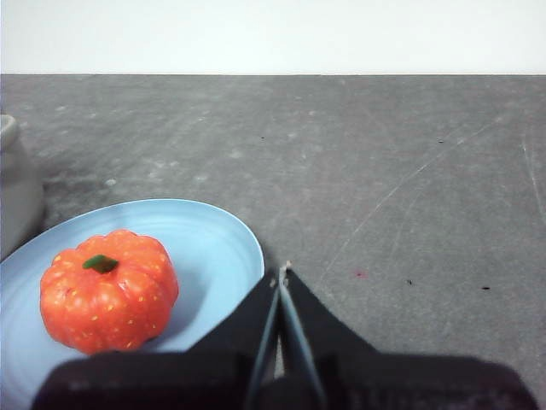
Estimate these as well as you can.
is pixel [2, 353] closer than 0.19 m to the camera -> no
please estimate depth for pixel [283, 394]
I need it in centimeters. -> About 8.9 cm from the camera.
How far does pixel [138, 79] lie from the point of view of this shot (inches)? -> Around 30.1 in.
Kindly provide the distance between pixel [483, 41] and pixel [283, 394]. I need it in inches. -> My estimate is 28.8 in.
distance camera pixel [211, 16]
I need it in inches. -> 28.0 in from the camera.
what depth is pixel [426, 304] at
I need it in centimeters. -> Pixel [426, 304] sits about 26.9 cm away.
